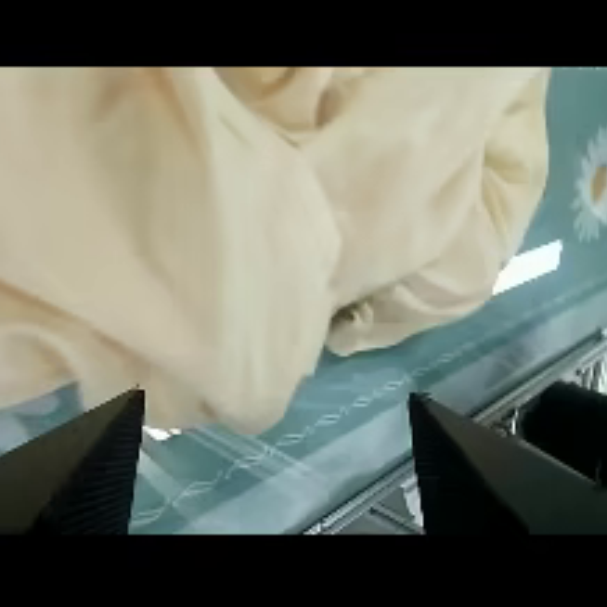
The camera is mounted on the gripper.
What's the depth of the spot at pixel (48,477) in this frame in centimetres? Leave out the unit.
8.3

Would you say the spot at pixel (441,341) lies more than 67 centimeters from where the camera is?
no

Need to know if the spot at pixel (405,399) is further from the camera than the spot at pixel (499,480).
yes

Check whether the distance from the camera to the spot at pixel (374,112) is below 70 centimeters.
yes

